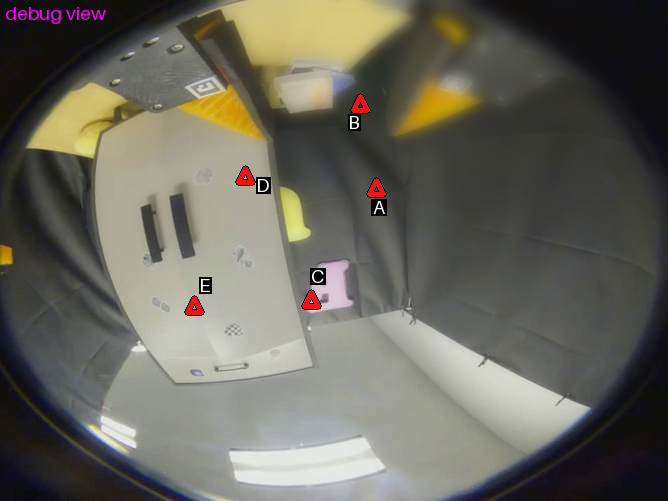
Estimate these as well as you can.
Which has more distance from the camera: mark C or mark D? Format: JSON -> {"answer": "mark C"}
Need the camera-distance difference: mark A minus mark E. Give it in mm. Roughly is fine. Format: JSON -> {"answer_mm": 420}
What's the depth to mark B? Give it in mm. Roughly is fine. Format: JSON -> {"answer_mm": 889}
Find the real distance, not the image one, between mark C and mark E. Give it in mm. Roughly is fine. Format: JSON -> {"answer_mm": 700}
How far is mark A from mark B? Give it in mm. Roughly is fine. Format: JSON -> {"answer_mm": 519}
